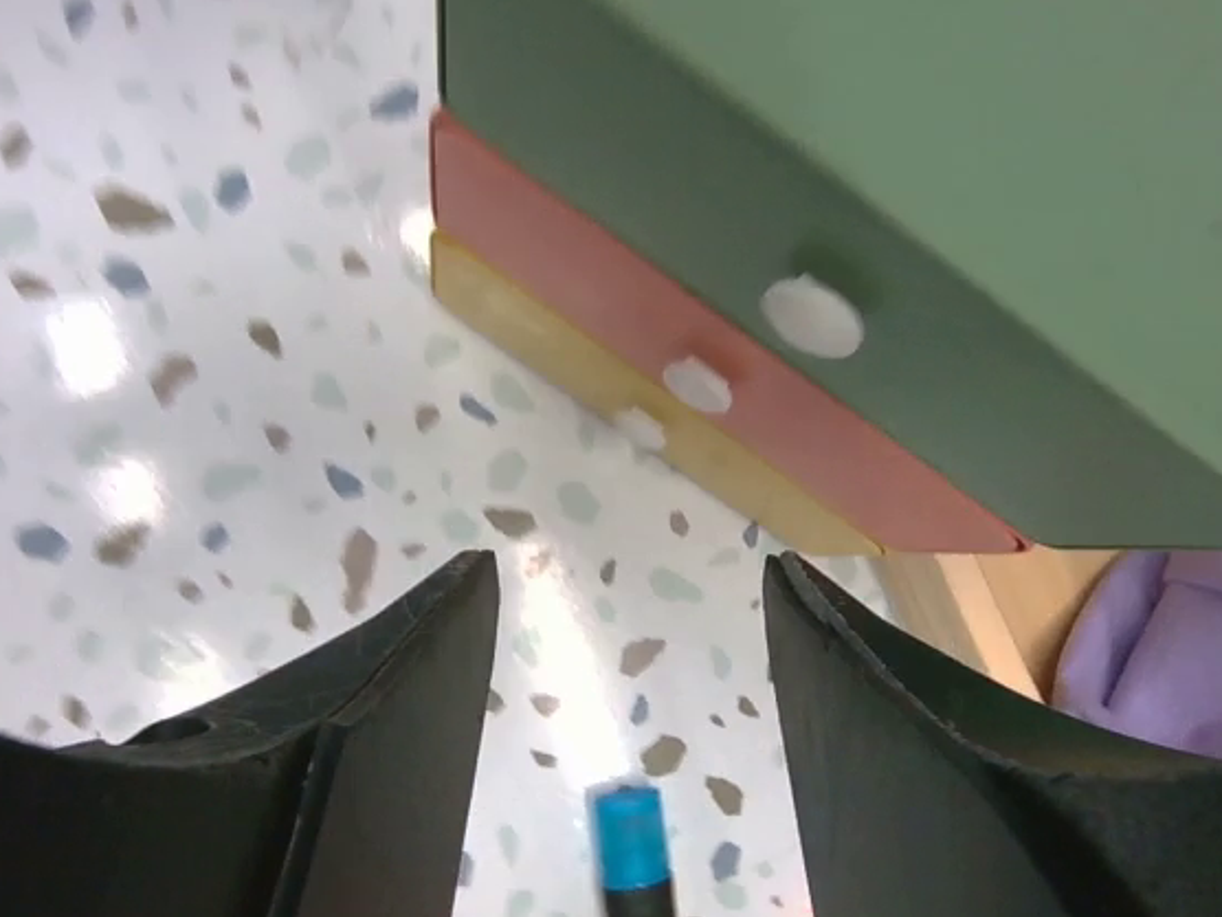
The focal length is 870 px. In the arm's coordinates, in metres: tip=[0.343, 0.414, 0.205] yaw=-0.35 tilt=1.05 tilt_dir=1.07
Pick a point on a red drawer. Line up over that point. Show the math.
Red drawer: at (557, 251)
Spot straight below the gripper: (503, 587)
Gap right in the image ≈ -0.002 m
Gap up in the image ≈ 0.087 m
Image right, in the arm's axes = (cos(yaw), sin(yaw)) = (cos(-0.35), sin(-0.35)) = (0.939, -0.343)
Image up, in the arm's axes = (-sin(yaw), cos(yaw)) = (0.343, 0.939)
Move = gap right × image right + gap up × image up = -0.002 × (0.939, -0.343) + 0.087 × (0.343, 0.939) = (0.028, 0.082) m
Target = tip + move = (0.343, 0.414) + (0.028, 0.082) = (0.371, 0.496) m
Length of the move = √(0.028² + 0.082²) = 0.087 m
Lined up already (within 0.02 m)? 0.087 ≥ 0.02, so no
